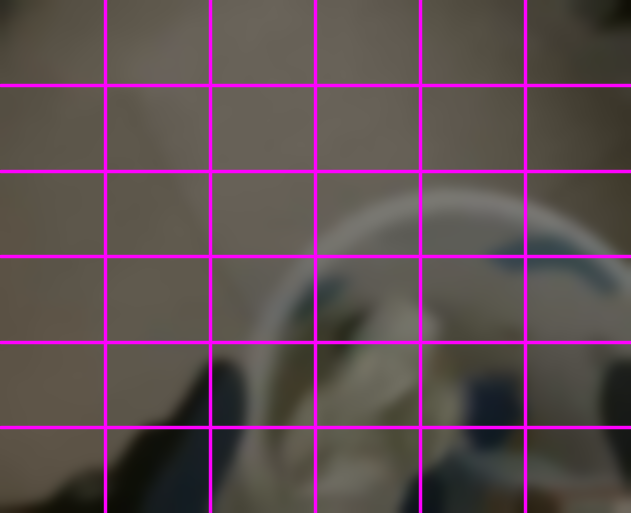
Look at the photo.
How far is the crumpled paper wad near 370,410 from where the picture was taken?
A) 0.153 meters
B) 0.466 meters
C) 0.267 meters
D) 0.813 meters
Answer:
C
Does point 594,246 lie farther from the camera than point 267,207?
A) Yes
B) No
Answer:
B
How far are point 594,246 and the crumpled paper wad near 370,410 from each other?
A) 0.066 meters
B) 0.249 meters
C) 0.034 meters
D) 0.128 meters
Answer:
D
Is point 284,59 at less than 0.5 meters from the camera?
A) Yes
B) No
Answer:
B
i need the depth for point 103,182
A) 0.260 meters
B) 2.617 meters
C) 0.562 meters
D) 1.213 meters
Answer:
C
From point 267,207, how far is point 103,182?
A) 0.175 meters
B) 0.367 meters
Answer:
A
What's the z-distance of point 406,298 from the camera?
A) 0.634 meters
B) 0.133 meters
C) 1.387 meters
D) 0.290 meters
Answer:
D
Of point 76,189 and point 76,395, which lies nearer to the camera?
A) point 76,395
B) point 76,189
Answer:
A
